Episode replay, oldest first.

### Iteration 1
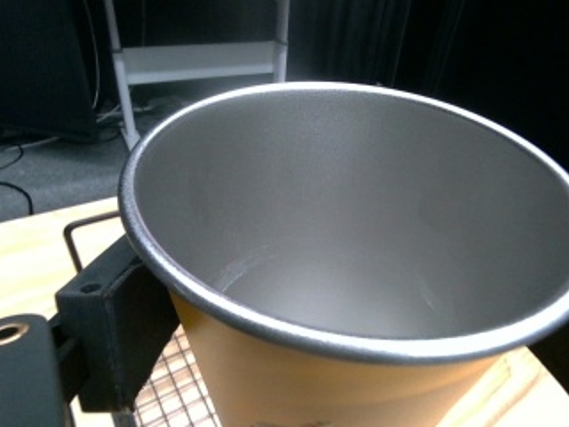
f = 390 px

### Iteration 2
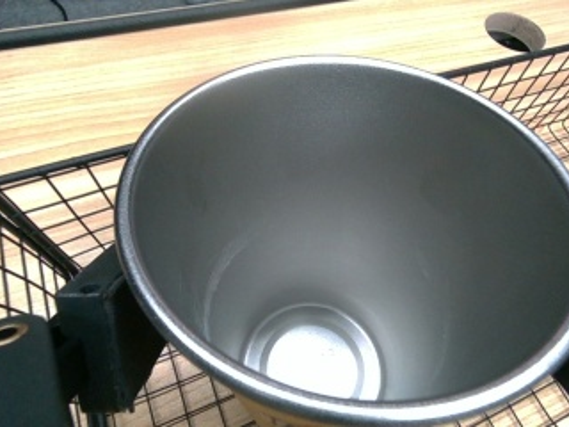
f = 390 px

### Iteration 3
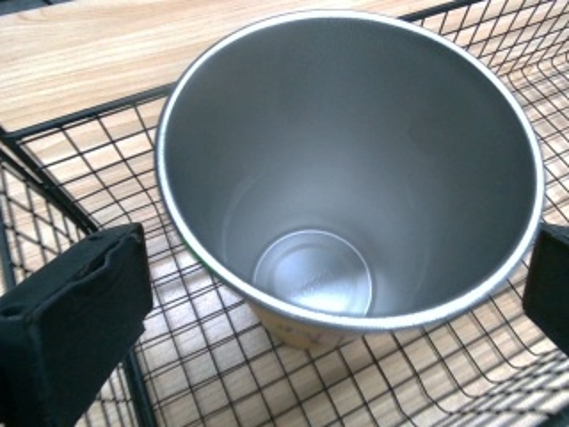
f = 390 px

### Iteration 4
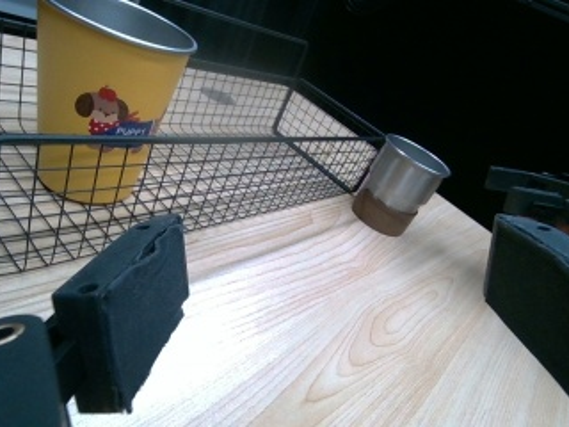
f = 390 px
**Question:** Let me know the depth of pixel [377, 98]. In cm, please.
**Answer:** 118.2

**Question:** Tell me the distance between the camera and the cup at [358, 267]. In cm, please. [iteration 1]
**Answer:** 12.4

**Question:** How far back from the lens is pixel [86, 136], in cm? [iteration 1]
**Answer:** 149.6

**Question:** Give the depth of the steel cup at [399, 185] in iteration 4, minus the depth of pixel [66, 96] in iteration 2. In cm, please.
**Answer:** 14.5

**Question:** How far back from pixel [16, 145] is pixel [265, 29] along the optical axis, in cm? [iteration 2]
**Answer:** 6.3

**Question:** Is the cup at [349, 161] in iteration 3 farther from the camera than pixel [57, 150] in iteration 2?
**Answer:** no

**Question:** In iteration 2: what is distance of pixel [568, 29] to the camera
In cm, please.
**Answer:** 30.9

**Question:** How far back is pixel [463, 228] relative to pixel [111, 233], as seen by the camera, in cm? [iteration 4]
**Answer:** 30.1

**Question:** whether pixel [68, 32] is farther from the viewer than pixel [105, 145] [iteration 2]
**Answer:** no

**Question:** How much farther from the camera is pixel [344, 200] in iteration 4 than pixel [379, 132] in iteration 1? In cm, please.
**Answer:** 33.2

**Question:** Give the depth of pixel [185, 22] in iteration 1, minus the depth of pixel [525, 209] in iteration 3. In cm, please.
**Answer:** 177.5

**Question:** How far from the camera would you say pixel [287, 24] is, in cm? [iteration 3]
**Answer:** 10.3

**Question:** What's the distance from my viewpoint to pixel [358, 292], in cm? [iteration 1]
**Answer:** 12.5

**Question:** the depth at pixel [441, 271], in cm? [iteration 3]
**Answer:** 11.1

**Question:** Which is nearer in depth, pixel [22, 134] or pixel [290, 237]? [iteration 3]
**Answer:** pixel [22, 134]

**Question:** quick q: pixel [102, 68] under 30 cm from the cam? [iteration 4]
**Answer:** yes

